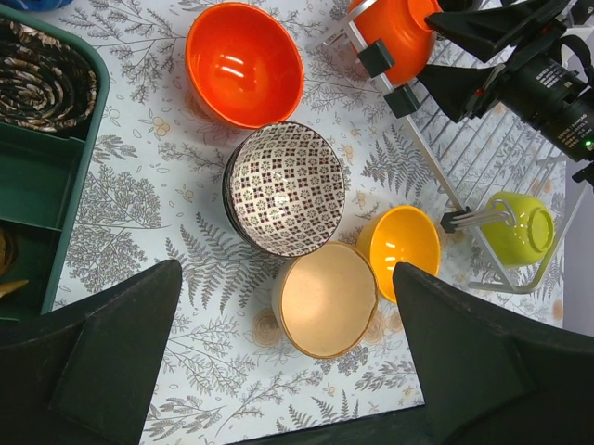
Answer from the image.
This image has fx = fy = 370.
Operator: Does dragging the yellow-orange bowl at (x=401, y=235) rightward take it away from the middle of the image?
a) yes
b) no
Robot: a
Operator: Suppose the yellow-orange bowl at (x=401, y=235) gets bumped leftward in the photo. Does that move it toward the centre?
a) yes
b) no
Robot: a
